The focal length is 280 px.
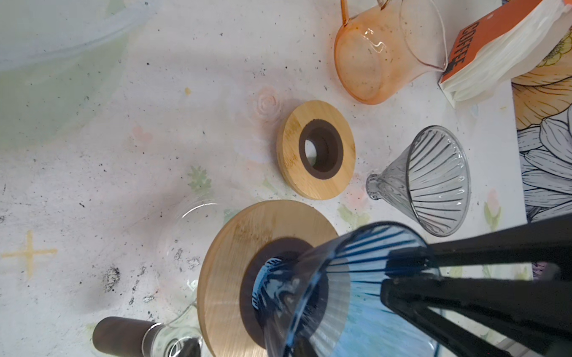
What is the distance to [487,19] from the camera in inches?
19.76

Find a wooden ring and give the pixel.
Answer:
(230, 283)

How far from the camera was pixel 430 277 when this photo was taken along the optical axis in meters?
0.128

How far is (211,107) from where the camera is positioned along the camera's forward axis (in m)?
0.275

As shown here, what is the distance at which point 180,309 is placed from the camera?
0.240m

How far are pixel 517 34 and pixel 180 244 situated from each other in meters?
0.502

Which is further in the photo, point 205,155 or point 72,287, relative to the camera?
point 205,155

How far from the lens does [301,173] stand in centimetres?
29.6

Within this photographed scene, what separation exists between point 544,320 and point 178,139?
25.0 cm

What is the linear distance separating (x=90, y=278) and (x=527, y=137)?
0.830 metres

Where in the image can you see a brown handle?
(118, 338)

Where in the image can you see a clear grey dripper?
(431, 178)

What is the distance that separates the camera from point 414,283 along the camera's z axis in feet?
0.428

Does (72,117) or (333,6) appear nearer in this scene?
(72,117)

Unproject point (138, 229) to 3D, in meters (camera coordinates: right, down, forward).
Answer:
(-0.127, 0.041, 0.227)

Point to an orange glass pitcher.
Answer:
(379,44)

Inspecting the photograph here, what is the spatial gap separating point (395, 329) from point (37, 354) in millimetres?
243

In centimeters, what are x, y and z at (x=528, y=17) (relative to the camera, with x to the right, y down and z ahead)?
(31.2, -19.5, 43.0)

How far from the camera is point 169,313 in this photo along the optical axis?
235 millimetres

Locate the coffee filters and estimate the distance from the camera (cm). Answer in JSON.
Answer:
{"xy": [510, 42], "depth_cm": 44.1}

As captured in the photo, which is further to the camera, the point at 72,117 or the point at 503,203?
the point at 503,203

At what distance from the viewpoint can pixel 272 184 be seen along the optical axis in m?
0.306
